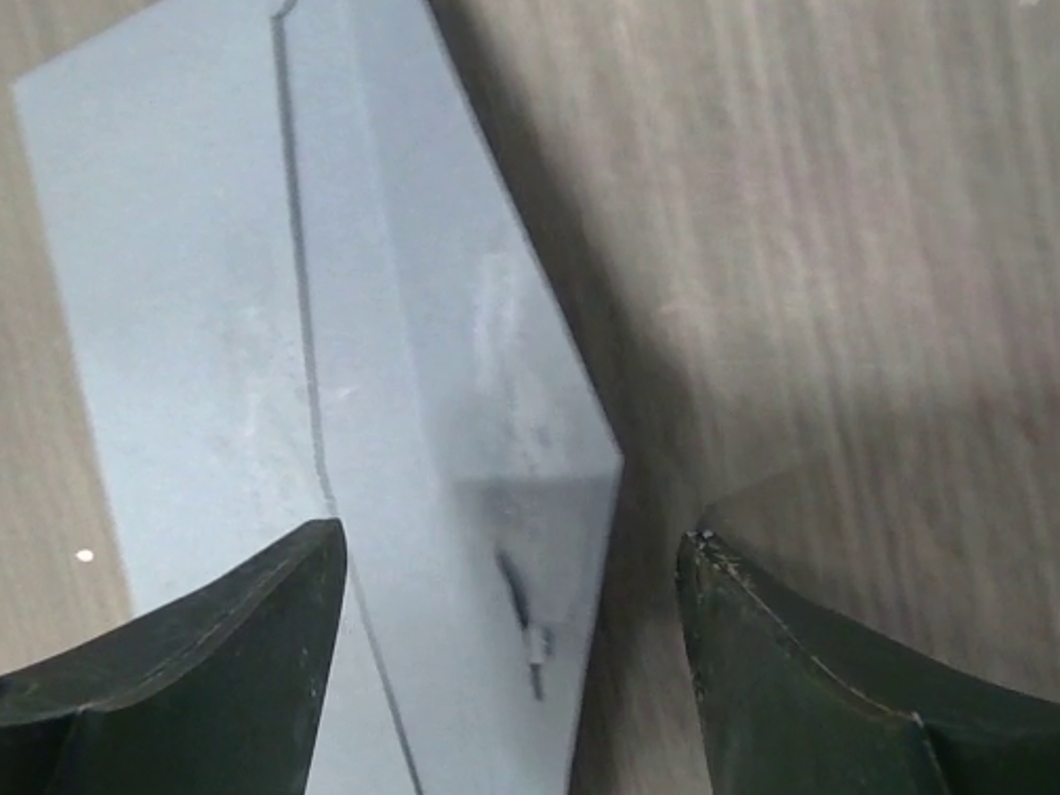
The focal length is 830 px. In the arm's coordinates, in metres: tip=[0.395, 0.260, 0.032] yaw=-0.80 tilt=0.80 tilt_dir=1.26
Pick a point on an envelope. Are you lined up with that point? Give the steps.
Envelope: at (316, 327)
Going straight down, the gripper lands at: (516, 547)
Error right in the picture ≈ -0.056 m
Error up in the picture ≈ 0.039 m
Picture right, in the arm's axes = (cos(yaw), sin(yaw)) = (cos(-0.80), sin(-0.80)) = (0.697, -0.717)
Picture up, in the arm's axes = (-sin(yaw), cos(yaw)) = (0.717, 0.697)
Move = error right × picture right + error up × picture up = -0.056 × (0.697, -0.717) + 0.039 × (0.717, 0.697) = (-0.011, 0.067) m
Target = tip + move = (0.395, 0.260) + (-0.011, 0.067) = (0.384, 0.327) m
Length of the move = √((-0.011)² + 0.067²) = 0.068 m
Lined up (within 0.02 m)? 0.068 ≥ 0.02, so no
